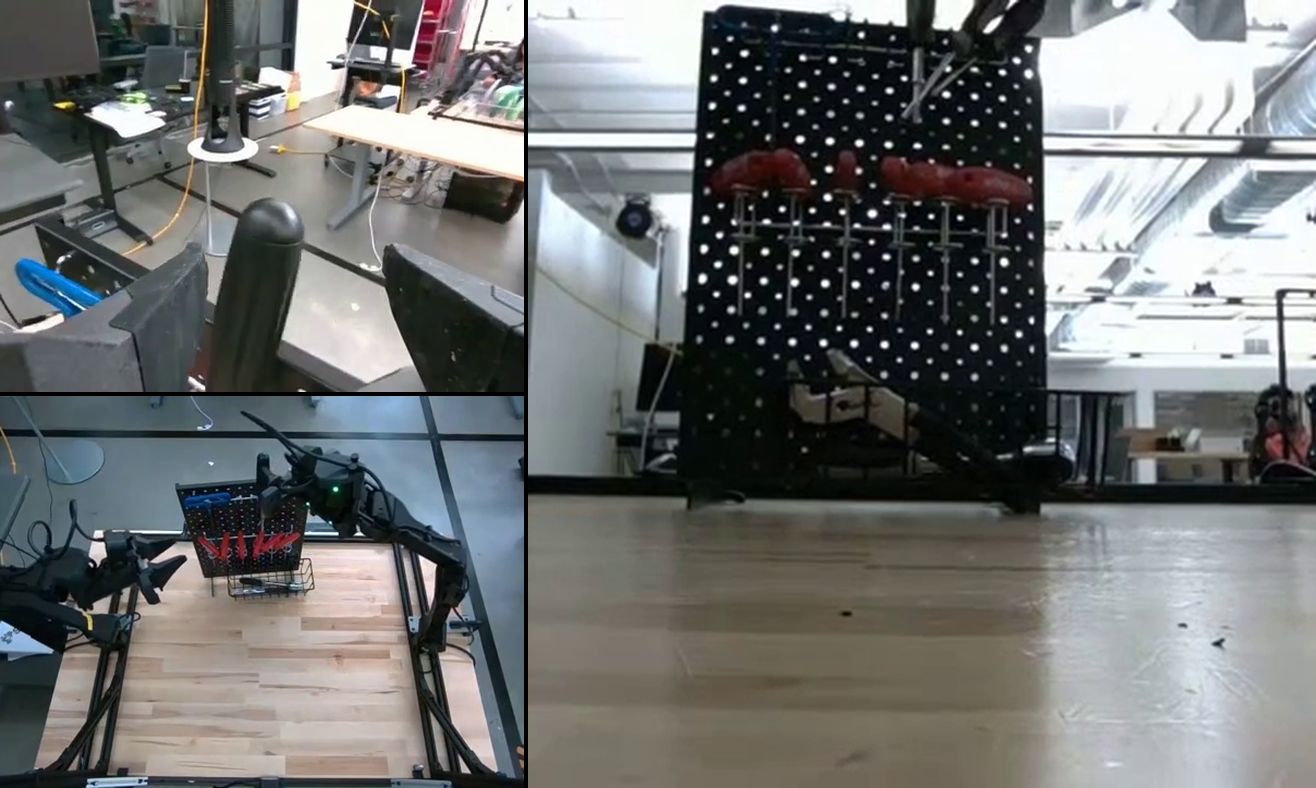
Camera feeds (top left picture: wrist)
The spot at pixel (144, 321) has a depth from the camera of 0.062 meters.
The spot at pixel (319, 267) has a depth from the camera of 2.114 meters.
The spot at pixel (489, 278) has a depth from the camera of 2.049 meters.
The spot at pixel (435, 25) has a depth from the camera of 5.199 meters.
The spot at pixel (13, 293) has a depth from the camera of 1.837 meters.
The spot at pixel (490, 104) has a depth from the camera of 2.285 meters.
